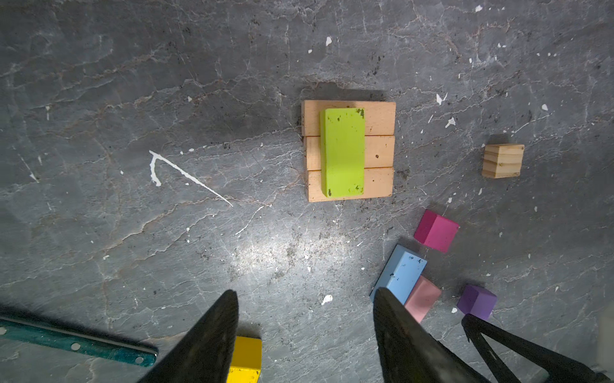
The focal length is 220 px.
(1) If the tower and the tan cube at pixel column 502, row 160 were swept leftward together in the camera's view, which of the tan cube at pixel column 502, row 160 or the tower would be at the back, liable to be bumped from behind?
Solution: the tan cube
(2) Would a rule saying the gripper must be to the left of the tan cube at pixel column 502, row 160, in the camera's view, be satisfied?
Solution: yes
